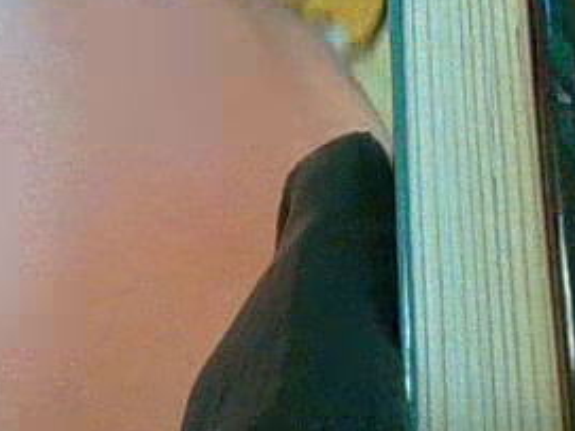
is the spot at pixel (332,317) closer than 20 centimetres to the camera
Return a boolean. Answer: true
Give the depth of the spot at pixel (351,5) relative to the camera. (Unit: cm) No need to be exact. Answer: Depth: 45 centimetres.
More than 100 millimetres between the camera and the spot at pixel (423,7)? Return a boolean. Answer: false
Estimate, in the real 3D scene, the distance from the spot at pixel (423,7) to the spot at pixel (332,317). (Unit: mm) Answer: Somewhere around 27 millimetres.
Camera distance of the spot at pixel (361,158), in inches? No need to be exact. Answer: Close to 3 inches.
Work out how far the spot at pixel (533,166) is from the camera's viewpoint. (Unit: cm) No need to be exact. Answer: It's about 7 centimetres away.
